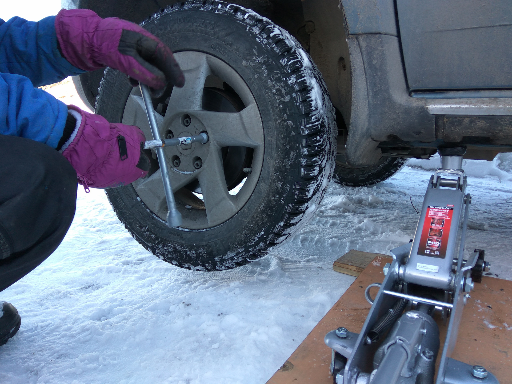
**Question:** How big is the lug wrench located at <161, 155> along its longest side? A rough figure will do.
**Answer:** About 296 millimetres

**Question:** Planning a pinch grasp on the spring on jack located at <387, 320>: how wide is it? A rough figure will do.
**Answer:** About 20 millimetres

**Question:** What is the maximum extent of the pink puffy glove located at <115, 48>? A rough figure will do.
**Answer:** About 292 millimetres

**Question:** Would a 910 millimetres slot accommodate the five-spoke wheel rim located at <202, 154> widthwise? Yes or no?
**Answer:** Yes

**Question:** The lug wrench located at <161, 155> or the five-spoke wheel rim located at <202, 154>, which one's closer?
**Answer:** The lug wrench

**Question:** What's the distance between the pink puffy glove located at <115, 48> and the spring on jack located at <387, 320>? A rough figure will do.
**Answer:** About 743 millimetres

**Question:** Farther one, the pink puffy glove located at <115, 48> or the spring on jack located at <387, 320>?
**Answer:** The pink puffy glove

